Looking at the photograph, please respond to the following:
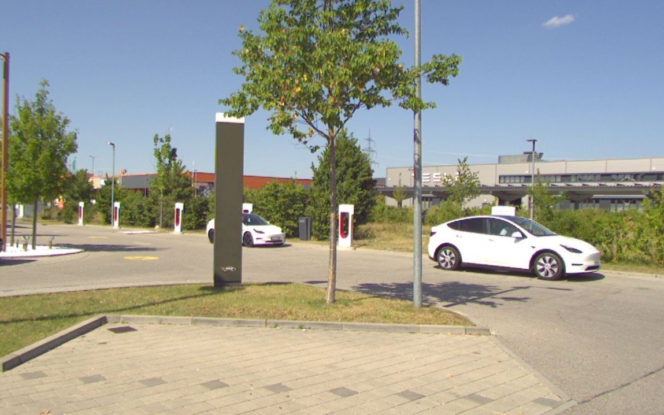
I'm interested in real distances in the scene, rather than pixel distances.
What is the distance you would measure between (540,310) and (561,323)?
3.71 ft

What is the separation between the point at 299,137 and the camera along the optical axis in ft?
28.6

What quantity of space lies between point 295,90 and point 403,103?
1485 mm

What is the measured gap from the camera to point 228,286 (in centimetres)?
1009

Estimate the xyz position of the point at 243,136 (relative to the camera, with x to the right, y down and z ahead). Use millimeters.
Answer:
(-1607, -1225, 10218)

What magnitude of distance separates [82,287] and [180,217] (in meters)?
23.9

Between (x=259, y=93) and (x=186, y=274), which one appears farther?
(x=186, y=274)

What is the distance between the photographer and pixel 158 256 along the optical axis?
1707cm

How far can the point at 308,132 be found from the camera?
8.83 meters

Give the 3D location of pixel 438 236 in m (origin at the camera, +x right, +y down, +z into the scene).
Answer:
(3.15, 0.83, 17.63)

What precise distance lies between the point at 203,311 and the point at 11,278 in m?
5.90

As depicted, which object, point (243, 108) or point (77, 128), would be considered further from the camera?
point (77, 128)

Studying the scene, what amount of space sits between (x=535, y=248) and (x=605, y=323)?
23.9ft

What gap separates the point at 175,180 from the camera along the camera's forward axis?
4711cm

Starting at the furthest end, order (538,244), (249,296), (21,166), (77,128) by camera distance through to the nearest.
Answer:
(77,128)
(21,166)
(538,244)
(249,296)

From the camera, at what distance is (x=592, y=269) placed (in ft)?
49.8

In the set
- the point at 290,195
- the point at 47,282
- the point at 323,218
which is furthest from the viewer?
the point at 290,195

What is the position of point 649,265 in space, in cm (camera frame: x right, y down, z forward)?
(942, 168, 1822)

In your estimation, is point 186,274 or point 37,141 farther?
point 37,141

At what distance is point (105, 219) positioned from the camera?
154ft

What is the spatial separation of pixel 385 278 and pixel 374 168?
18.8m

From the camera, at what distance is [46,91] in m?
17.6

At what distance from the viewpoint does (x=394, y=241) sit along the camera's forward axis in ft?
88.5
